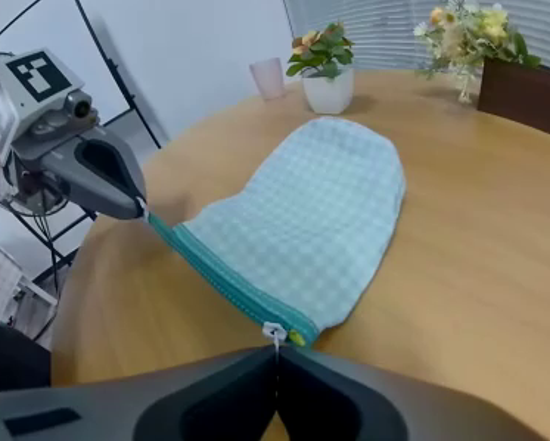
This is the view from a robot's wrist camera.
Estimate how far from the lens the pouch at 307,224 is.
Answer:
In camera coordinates, the pouch at 307,224 has a depth of 160 mm.
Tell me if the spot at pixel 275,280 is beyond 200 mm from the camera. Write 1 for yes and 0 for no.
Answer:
0
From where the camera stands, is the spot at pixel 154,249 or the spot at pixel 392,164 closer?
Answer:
Looking at the spot at pixel 154,249 and the spot at pixel 392,164, what sits nearer the lens is the spot at pixel 392,164.
